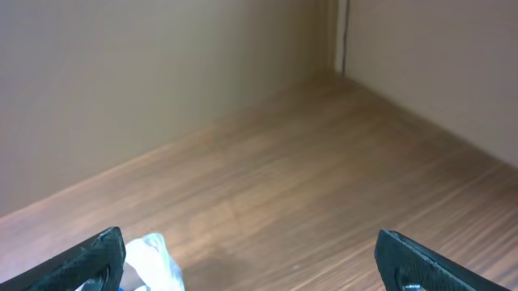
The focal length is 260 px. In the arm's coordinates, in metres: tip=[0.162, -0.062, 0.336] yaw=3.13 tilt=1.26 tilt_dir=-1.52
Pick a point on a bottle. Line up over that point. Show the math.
Bottle: at (154, 258)
Where the gripper would land: below the image
Gap right in the image ≈ -0.203 m
Gap up in the image ≈ 0.120 m
Image right, in the arm's axes = (cos(yaw), sin(yaw)) = (cos(3.13), sin(3.13)) = (-1.000, 0.012)
Image up, in the arm's axes = (-sin(yaw), cos(yaw)) = (-0.012, -1.000)
Move = gap right × image right + gap up × image up = -0.203 × (-1.000, 0.012) + 0.120 × (-0.012, -1.000) = (0.202, -0.122) m
Target = tip + move = (0.162, -0.062) + (0.202, -0.122) = (0.364, -0.184) m
Distance to move = √(0.202² + (-0.122)²) = 0.236 m
Lined up before the move (within 0.02 m)? 0.236 ≥ 0.02, so no
